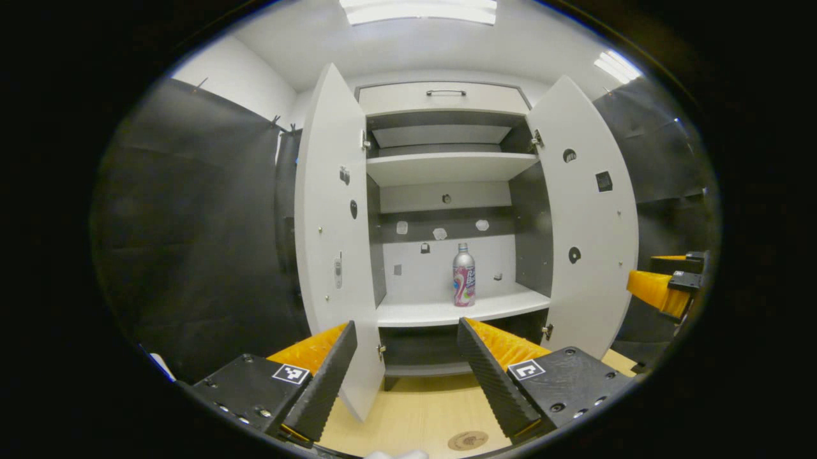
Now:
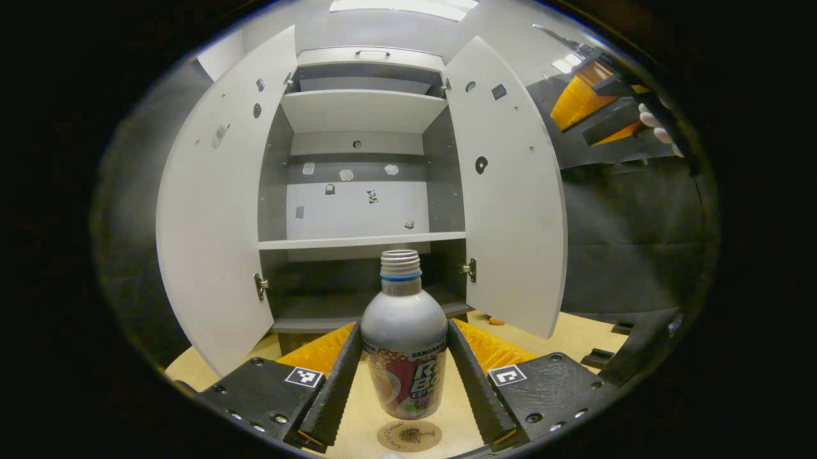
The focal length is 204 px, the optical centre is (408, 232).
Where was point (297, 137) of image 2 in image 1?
[383, 191]
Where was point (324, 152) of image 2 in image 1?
[415, 209]
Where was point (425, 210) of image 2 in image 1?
[513, 262]
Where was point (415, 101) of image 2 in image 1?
[504, 160]
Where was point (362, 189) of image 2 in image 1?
[454, 245]
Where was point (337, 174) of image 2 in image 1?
[431, 233]
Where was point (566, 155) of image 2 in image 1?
[637, 188]
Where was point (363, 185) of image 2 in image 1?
[456, 242]
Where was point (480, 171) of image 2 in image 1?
[572, 261]
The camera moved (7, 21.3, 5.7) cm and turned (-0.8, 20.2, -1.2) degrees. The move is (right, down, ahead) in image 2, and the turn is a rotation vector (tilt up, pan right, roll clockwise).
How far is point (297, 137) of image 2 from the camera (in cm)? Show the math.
Match in image 1: (383, 191)
Lens distortion: too large to triangulate
Depth by eye ≈ 58.4 cm
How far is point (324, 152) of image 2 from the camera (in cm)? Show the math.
Match in image 1: (415, 209)
Lens distortion: too large to triangulate
Depth by eye ≈ 62.0 cm
